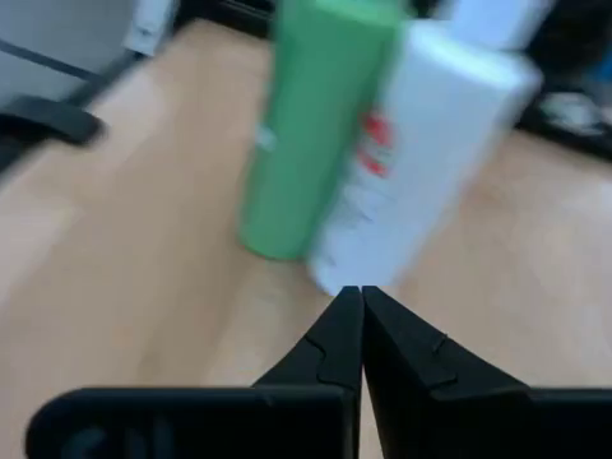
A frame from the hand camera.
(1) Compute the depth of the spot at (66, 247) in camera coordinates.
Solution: 8 inches
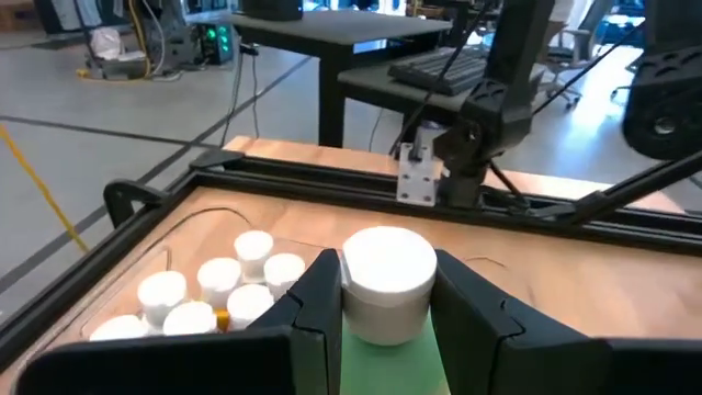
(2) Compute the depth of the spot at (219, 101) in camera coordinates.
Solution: 127 inches
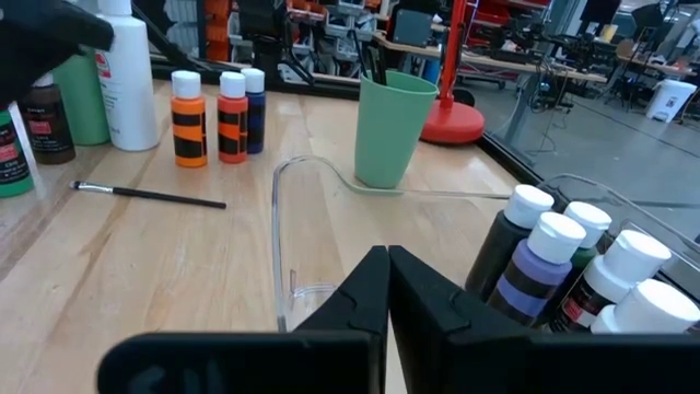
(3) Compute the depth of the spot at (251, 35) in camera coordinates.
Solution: 25 inches
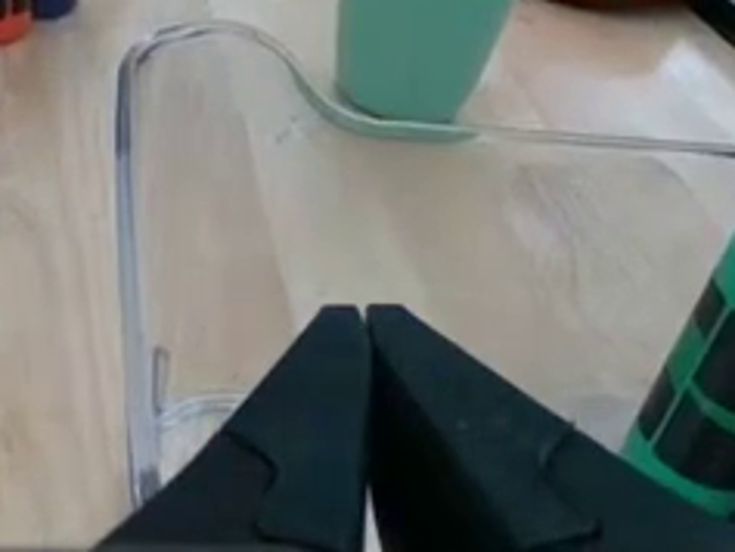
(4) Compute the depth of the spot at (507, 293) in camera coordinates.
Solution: 14 inches
